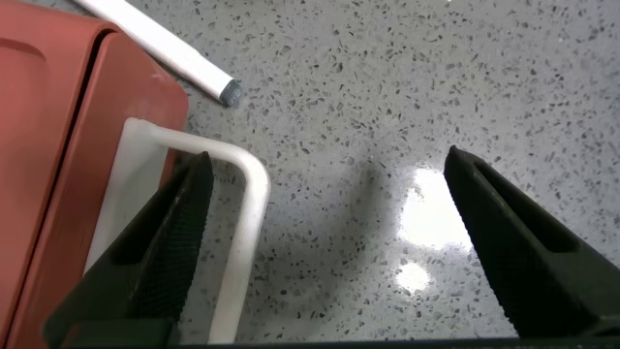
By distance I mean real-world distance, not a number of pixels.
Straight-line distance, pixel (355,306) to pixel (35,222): 0.140 meters.
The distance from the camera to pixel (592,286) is 0.065 meters.
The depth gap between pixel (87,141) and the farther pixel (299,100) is 0.075 meters.
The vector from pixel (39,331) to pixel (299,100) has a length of 0.142 meters.
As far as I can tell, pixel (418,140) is 0.171 meters from the camera.
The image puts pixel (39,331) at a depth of 0.097 meters.
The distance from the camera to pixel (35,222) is 0.092 meters.
